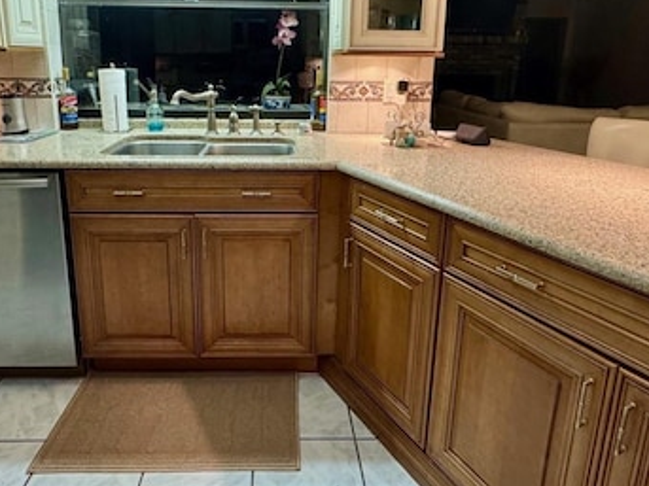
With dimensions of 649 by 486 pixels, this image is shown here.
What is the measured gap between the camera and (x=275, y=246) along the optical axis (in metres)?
1.88

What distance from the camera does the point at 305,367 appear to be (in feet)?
7.04

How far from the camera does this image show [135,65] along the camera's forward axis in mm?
2372

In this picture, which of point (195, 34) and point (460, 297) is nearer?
point (460, 297)

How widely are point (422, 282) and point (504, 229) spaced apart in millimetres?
382

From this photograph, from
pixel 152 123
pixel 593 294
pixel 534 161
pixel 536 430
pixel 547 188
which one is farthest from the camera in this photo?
pixel 152 123

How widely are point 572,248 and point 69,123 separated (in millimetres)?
2260

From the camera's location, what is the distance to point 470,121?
156 inches

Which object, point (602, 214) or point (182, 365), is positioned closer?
point (602, 214)

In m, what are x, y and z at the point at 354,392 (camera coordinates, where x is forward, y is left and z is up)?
(1.95, -0.10, -0.55)

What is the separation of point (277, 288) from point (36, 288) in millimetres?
937

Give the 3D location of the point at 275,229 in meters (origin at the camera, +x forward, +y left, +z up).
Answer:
(1.85, 0.20, 0.07)

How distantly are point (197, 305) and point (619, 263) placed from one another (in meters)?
1.45

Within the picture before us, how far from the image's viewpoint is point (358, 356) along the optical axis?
1886mm

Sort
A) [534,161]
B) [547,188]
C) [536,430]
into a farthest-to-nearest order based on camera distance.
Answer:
[534,161] > [547,188] > [536,430]

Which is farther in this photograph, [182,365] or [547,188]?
[182,365]

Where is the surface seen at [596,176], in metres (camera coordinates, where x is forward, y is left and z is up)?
(1.63, -0.89, 0.24)

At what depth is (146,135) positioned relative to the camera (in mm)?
2220

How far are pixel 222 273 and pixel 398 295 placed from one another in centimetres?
70

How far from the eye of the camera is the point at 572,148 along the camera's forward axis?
3.61 m

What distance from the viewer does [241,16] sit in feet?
7.67

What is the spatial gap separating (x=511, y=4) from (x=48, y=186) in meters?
5.93

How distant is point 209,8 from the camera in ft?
7.51
